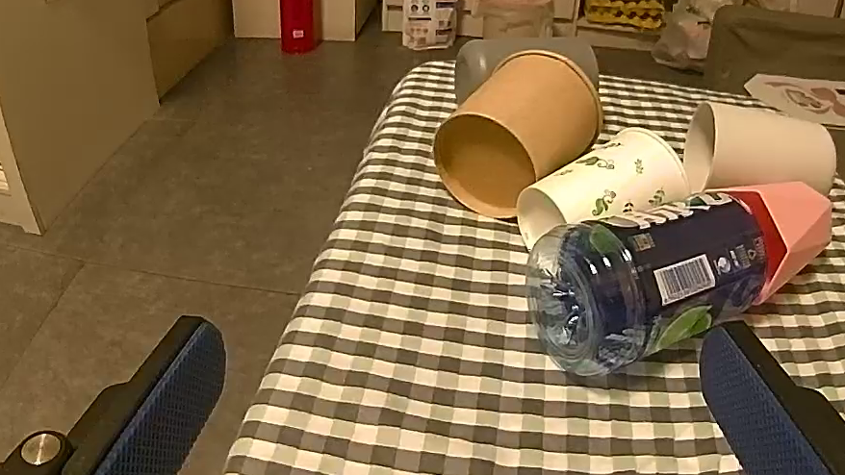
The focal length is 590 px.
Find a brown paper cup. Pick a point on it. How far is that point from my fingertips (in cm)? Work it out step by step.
Where the fingertips would meet: at (459, 311), depth ≈ 13.1 cm
Brown paper cup: at (517, 135), depth ≈ 32.9 cm
Ahead = object depth − fingertip depth = 32.9 − 13.1 = 19.8 cm
Right of the fingertips ≈ 3.2 cm
Down from the fingertips ≈ -4.8 cm
Distance = √(ahead² + right² + down²) = √(19.8² + 3.2² + (-4.8)²) = 20.6 cm
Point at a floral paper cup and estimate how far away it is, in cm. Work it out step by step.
Pixel: (603, 183)
Edges: (517, 205), (680, 156)
Apparent size = √((680 − 517)² + (205 − 156)²) = 170 px
Actual size ≈ 9.6 cm
Distance = focal length × actual size / apparent size = 590 × 9.6 / 170 = 33.3 cm
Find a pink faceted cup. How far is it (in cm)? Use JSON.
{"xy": [796, 236], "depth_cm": 27.0}
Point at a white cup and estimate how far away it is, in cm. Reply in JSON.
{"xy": [762, 149], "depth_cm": 35.2}
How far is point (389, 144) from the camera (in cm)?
43.2
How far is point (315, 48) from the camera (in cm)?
195.5
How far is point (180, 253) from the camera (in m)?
1.03
